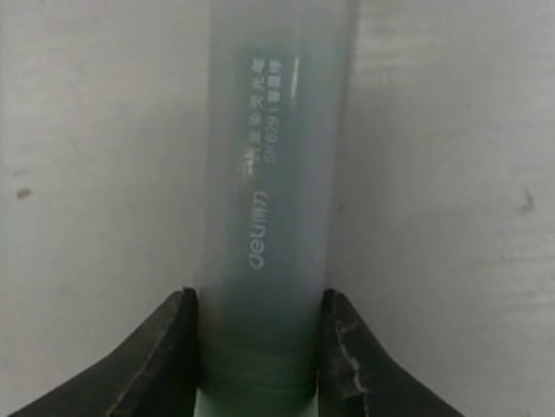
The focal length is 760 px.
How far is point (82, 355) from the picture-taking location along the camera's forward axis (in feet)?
0.537

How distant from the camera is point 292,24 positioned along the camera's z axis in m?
0.122

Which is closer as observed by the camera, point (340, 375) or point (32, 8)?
point (340, 375)

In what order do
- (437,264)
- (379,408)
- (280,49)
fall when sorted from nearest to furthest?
1. (379,408)
2. (280,49)
3. (437,264)

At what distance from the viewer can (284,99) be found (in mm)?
124

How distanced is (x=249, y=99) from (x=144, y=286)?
5.1 cm

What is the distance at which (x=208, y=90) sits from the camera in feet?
0.434

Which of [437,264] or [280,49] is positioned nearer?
[280,49]

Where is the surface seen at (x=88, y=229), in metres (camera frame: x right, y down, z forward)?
(-0.038, 0.004, 0.155)

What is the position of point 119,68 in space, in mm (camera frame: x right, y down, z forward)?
(-30, -26, 145)

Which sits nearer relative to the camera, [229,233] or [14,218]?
[229,233]

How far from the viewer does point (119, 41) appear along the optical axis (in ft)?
0.471

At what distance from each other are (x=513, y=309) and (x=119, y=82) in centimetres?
8.6

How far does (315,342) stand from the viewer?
0.451 ft

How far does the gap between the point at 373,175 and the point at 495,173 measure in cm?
2.2

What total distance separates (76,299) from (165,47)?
0.057m

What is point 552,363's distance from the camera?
14.3 cm

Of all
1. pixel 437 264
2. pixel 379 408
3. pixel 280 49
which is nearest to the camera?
pixel 379 408

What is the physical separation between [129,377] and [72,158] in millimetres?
65

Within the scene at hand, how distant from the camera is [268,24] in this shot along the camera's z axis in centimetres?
12.2

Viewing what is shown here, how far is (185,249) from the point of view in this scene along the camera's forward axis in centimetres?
15.2

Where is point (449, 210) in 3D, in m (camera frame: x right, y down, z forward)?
(0.032, 0.000, 0.140)

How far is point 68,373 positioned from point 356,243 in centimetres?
7.0
